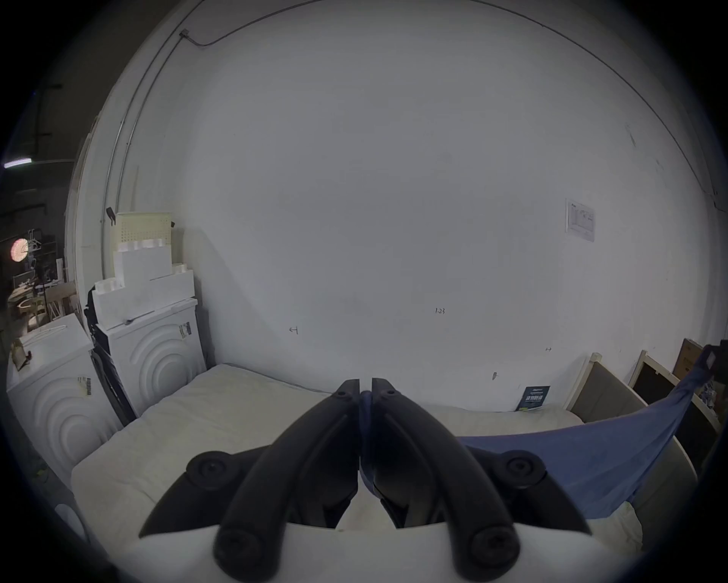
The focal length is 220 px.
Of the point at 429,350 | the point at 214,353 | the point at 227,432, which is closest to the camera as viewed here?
the point at 227,432

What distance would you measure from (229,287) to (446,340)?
1127mm

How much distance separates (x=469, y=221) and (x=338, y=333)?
0.727 metres

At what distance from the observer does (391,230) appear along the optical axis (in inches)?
32.07

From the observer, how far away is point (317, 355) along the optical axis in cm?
100.0

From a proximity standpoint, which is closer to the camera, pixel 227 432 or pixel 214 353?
pixel 227 432

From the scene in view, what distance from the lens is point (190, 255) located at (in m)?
1.071

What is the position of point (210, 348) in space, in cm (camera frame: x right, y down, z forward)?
(-103.4, 37.8, 118.7)

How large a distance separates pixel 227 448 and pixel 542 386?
143.2 centimetres

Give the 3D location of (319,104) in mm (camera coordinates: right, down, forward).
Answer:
(-206, -873, 739)

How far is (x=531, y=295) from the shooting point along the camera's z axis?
74.6cm

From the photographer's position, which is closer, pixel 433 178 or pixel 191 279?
pixel 433 178

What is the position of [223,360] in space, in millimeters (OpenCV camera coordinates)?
(-928, 449, 1182)

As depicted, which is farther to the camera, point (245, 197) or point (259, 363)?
point (259, 363)

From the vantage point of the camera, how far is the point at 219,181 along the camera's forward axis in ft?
3.039

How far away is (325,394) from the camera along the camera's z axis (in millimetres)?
928

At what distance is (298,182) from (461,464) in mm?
1010

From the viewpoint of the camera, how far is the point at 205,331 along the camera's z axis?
3.824 ft

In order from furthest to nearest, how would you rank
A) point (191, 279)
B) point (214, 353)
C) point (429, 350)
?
point (214, 353) > point (191, 279) > point (429, 350)

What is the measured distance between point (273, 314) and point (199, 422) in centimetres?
61.8

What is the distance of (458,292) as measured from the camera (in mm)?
811

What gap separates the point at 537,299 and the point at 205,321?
1832 millimetres

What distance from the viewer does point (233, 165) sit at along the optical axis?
88.8 cm
